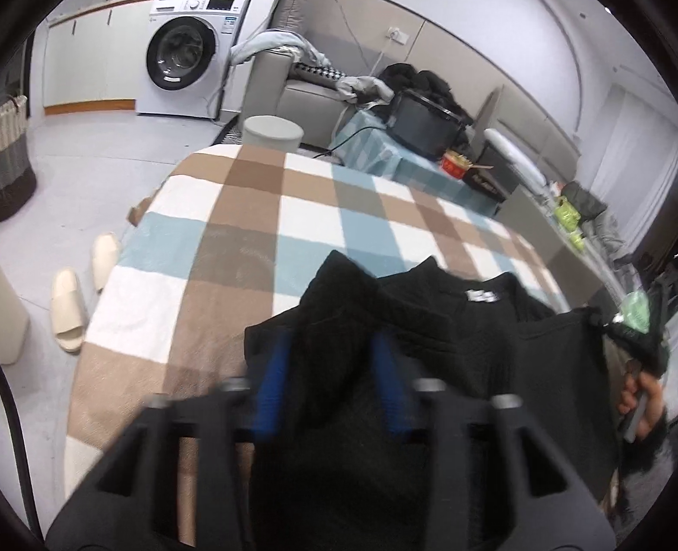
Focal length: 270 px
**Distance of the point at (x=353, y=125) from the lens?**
The point at (x=353, y=125) sits about 116.8 centimetres away.

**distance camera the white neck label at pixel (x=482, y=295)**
Close to 29.0 centimetres.

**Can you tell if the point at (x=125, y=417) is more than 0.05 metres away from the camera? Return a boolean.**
true

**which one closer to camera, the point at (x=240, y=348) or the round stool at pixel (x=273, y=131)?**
The point at (x=240, y=348) is in front.

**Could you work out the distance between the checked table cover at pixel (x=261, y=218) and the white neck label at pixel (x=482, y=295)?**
Straight line: 26.4 centimetres.

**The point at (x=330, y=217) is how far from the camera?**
Somewhere near 28.6 centimetres.

